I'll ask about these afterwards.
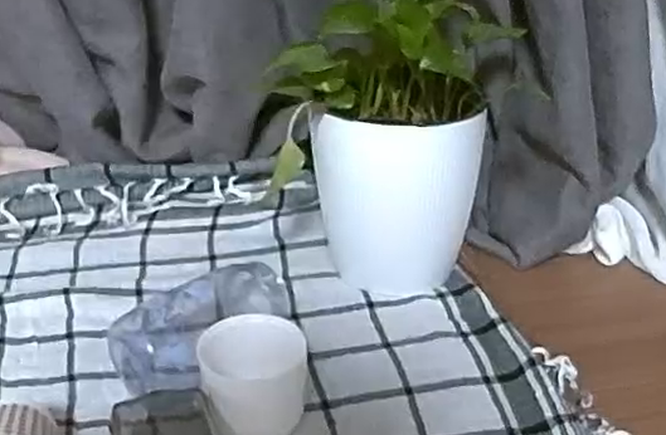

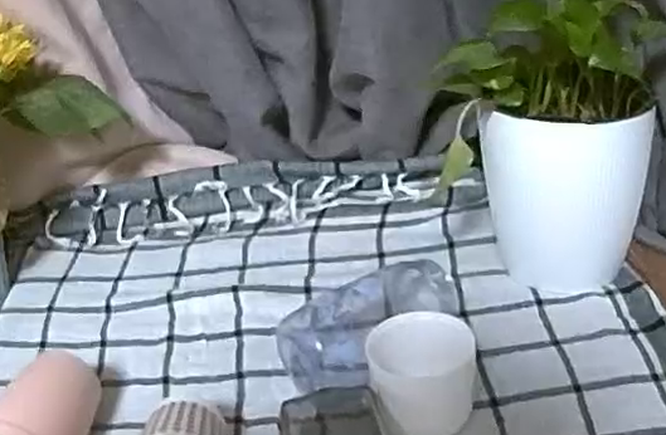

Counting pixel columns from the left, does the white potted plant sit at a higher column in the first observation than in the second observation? No
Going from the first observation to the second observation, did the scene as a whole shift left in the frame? No
